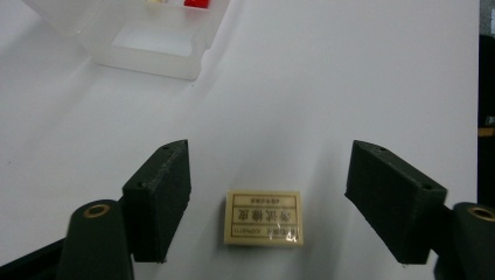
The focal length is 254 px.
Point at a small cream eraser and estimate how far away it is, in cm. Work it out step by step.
Location: (263, 216)
Edges: (226, 217), (300, 217)
Size in the image = 300 - 226 = 74 px
Real size: about 3.2 cm
Distance from the camera = focal length * real size / size in the image = 254 * 3.2 / 74 = 11.0 cm
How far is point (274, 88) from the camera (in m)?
0.155
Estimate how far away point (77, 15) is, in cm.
15.4
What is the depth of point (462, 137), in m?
0.137
